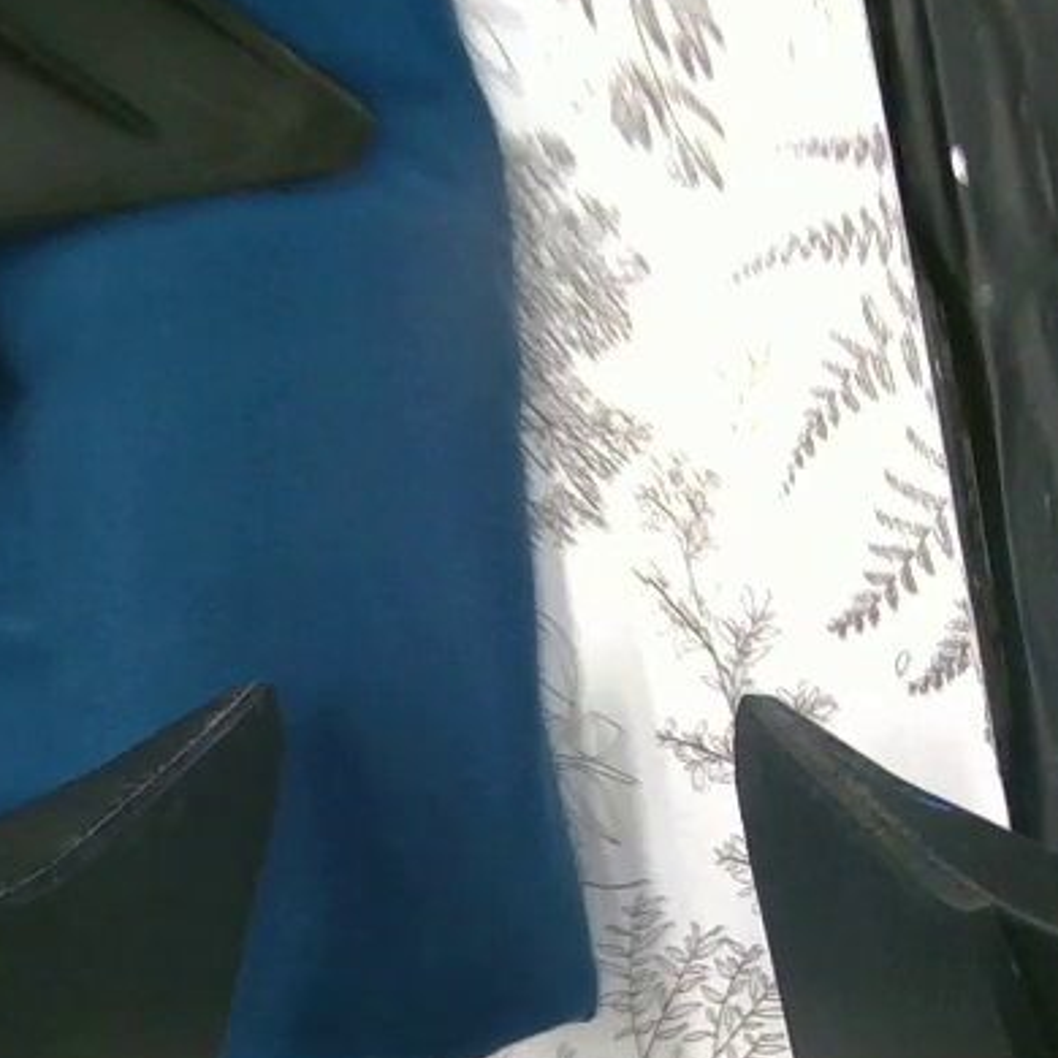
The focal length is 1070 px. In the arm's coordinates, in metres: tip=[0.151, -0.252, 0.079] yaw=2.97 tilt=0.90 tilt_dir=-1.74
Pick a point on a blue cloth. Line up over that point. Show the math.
Blue cloth: at (193, 454)
Where the gripper would land: (506, 696)
Gap right in the picture ≈ -0.049 m
Gap up in the picture ≈ 0.039 m
Picture right, in the arm's axes = (cos(yaw), sin(yaw)) = (cos(2.97), sin(2.97)) = (-0.985, 0.171)
Picture up, in the arm's axes = (-sin(yaw), cos(yaw)) = (-0.171, -0.985)
Move = gap right * picture right + gap up * picture up = -0.049 * (-0.985, 0.171) + 0.039 * (-0.171, -0.985) = (0.042, -0.047) m
Target = tip + move = (0.151, -0.252) + (0.042, -0.047) = (0.193, -0.299) m
Length of the move = sqrt(0.042^2 + (-0.047)^2) = 0.063 m
Already lined up (within 0.02 m)? 0.063 >= 0.02, so no
